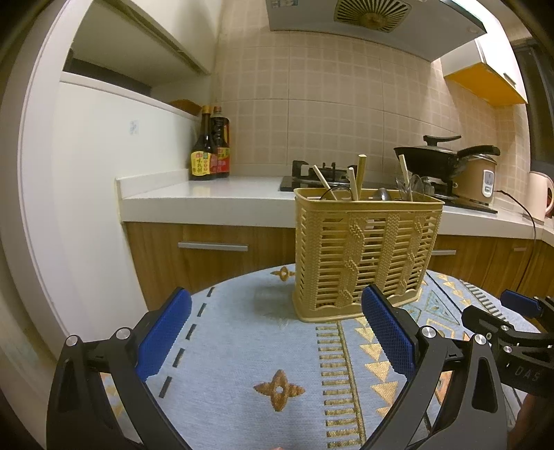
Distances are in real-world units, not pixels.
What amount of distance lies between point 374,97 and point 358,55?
242 mm

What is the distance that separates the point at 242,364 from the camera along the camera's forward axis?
178mm

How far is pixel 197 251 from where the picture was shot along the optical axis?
0.406 metres

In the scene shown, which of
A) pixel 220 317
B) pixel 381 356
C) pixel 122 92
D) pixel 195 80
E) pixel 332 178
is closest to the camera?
pixel 381 356

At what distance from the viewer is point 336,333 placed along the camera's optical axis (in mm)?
215

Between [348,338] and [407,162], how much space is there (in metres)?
0.686

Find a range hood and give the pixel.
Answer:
(374, 17)

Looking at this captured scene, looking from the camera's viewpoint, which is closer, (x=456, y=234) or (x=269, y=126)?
(x=456, y=234)

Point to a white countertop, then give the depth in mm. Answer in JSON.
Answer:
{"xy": [215, 197], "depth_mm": 359}

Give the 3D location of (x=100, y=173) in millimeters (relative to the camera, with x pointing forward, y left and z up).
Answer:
(303, 349, 111)

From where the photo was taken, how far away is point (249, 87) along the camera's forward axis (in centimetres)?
80.2

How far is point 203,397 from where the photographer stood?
0.136 m

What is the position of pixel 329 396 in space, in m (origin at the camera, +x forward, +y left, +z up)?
(0.140, -0.046, -0.146)

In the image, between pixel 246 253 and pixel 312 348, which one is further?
pixel 246 253

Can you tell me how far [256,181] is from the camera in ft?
2.108

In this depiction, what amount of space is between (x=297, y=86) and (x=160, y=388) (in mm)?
1048

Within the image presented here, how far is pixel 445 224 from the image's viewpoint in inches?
13.74

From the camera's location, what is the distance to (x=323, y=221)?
0.195 meters

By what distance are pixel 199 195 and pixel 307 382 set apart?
0.347 meters
